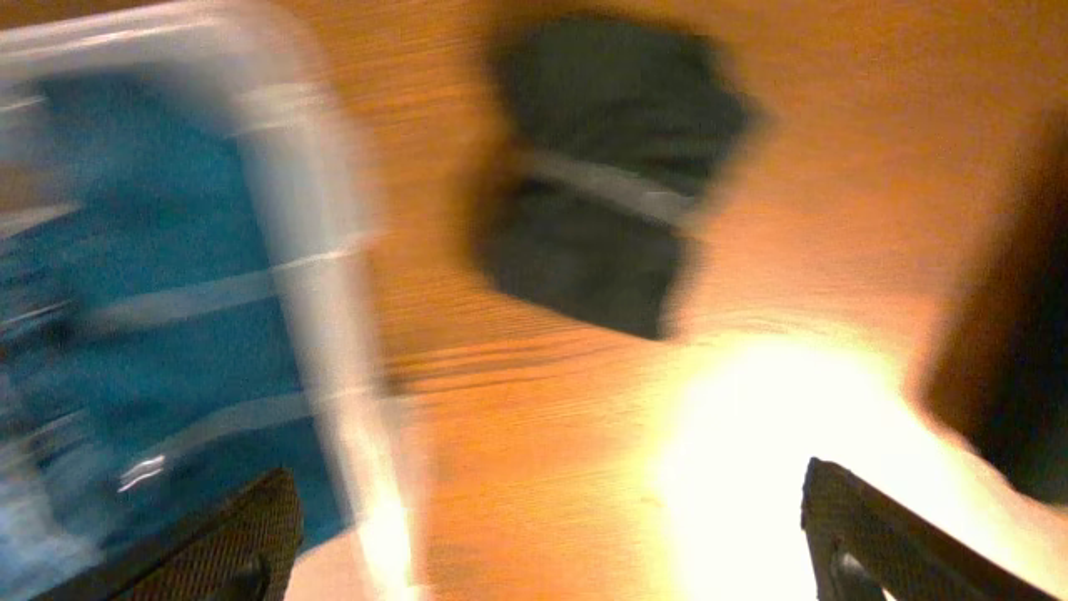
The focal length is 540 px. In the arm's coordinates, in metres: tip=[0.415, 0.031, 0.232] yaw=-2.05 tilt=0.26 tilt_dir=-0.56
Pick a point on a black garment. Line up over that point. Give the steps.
Black garment: pixel (621, 102)
Going straight down, the gripper lands at: (523, 293)
Offset right in the picture ≈ 0.050 m
Offset up in the picture ≈ 0.103 m
Picture right, in the arm's axes = (cos(yaw), sin(yaw)) = (cos(-2.05), sin(-2.05)) = (-0.461, -0.887)
Picture up, in the arm's axes = (-sin(yaw), cos(yaw)) = (0.887, -0.461)
Move = offset right * picture right + offset up * picture up = 0.050 * (-0.461, -0.887) + 0.103 * (0.887, -0.461) = (0.068, -0.092) m
Goal = tip + move = (0.415, 0.031) + (0.068, -0.092) = (0.483, -0.061) m
Distance to move = sqrt(0.068^2 + (-0.092)^2) = 0.114 m
Lined up already (within 0.02 m)? 0.114 >= 0.02, so no
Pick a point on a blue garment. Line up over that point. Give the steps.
Blue garment: pixel (161, 234)
Going straight down, the gripper lands at: (523, 293)
Offset right in the picture ≈ -0.202 m
Offset up in the picture ≈ 0.033 m
Picture right, in the arm's axes = (cos(yaw), sin(yaw)) = (cos(-2.05), sin(-2.05)) = (-0.461, -0.887)
Picture up, in the arm's axes = (-sin(yaw), cos(yaw)) = (0.887, -0.461)
Move = offset right * picture right + offset up * picture up = -0.202 * (-0.461, -0.887) + 0.033 * (0.887, -0.461) = (0.122, 0.164) m
Goal = tip + move = (0.415, 0.031) + (0.122, 0.164) = (0.537, 0.195) m
Distance to move = sqrt(0.122^2 + 0.164^2) = 0.204 m
Lined up already (within 0.02 m)? 0.204 >= 0.02, so no
